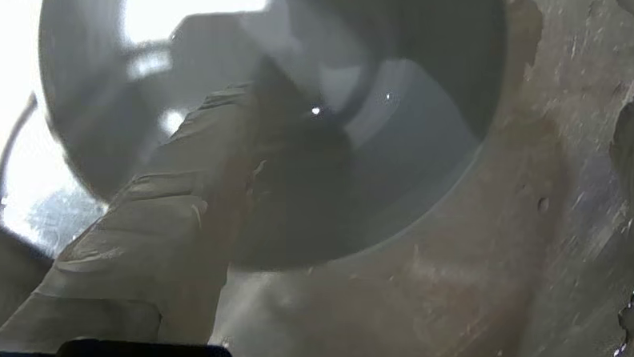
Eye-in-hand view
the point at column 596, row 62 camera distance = 195 mm
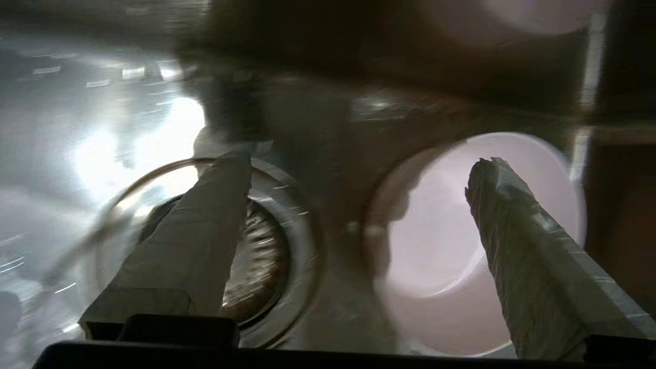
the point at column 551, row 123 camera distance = 232 mm
